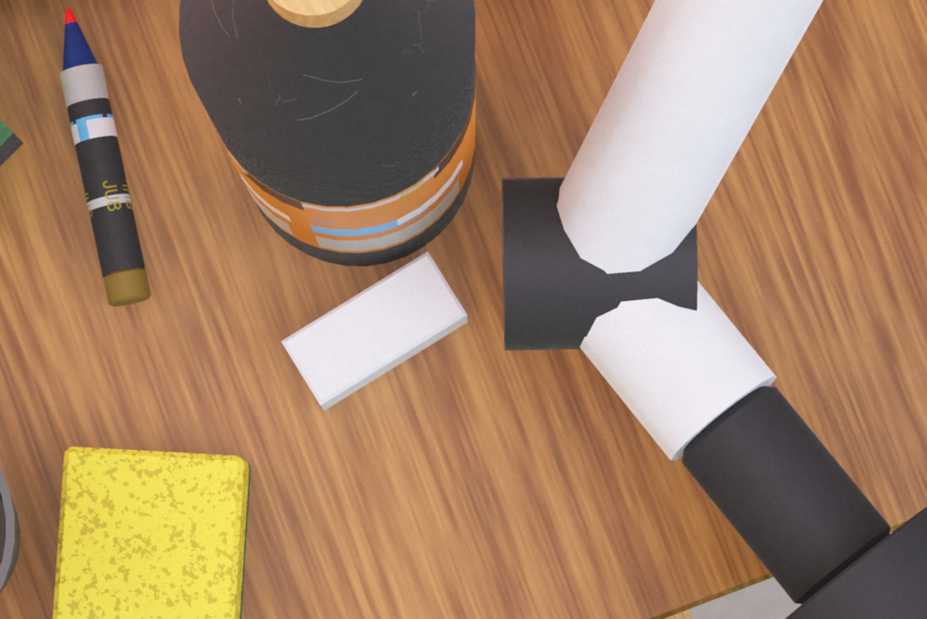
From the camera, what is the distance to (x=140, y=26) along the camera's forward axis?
1067 millimetres

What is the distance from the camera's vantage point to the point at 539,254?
37.23 inches

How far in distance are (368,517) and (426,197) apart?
0.154 meters

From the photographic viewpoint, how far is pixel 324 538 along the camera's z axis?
1046mm

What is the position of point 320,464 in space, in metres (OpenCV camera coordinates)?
(-0.053, 0.058, 1.049)

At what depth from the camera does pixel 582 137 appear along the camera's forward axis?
106.2 centimetres

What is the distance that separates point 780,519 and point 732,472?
0.88 inches

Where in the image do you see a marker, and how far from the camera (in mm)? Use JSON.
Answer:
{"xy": [102, 170], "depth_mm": 1045}

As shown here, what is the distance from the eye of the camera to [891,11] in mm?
1066

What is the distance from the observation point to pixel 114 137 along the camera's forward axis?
3.447 ft

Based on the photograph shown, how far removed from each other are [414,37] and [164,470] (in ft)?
0.891

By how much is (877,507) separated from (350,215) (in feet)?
0.824

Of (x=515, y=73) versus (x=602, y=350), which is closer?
(x=602, y=350)

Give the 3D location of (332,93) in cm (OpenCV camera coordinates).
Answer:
(-3.7, -6.1, 79.7)

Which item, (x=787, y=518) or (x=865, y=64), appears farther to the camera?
(x=865, y=64)

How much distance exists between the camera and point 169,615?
1010mm

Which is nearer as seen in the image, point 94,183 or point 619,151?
point 619,151

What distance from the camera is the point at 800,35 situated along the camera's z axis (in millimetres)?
879
